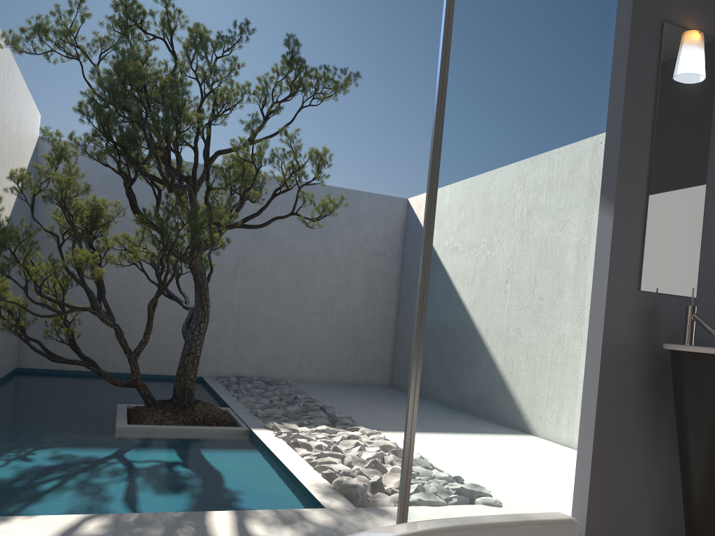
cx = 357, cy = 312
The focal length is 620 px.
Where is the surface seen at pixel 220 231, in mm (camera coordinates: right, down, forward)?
(-1237, -739, 5599)

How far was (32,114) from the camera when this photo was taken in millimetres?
6749

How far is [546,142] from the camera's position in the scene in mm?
2836

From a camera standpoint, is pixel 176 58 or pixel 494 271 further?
pixel 176 58

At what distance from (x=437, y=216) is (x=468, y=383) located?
747 millimetres

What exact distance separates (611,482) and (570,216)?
126cm

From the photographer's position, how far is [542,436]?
287 cm

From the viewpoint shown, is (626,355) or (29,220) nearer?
(626,355)

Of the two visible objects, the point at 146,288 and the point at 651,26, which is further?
the point at 146,288

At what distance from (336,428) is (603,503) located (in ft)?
8.84

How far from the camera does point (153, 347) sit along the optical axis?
25.7ft

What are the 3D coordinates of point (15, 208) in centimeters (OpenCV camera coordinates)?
(-347, -106, 626)

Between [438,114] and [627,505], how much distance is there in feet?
6.58

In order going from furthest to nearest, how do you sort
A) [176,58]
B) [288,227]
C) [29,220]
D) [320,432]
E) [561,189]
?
[288,227]
[29,220]
[320,432]
[176,58]
[561,189]

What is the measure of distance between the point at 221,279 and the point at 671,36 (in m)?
6.20

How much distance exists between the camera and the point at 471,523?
2.63 feet

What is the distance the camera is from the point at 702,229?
120 inches

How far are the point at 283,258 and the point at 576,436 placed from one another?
5.98 meters

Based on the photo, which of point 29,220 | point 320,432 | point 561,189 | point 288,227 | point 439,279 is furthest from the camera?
point 288,227

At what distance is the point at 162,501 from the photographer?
10.2 feet

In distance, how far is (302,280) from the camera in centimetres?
850

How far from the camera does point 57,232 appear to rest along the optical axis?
7.41 meters

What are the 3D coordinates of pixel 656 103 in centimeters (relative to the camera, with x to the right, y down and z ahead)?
(141, -98, 290)
